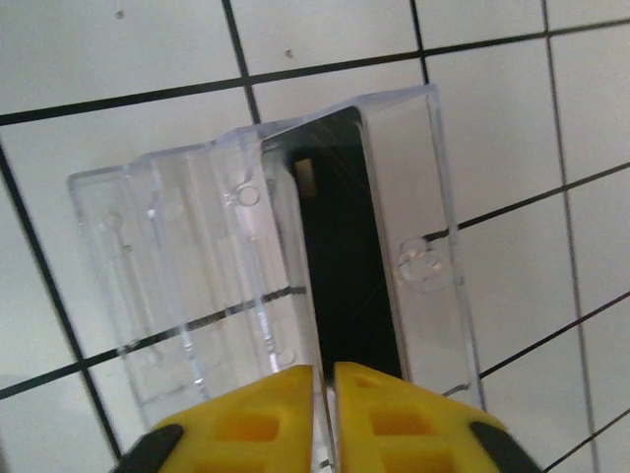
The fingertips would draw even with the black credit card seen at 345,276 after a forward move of 18 mm.
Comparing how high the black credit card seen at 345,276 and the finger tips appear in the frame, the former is higher.
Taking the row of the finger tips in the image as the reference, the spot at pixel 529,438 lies below it.
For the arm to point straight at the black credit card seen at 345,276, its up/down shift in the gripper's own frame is 19 mm up.
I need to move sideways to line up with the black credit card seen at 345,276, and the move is 6 mm to the right.
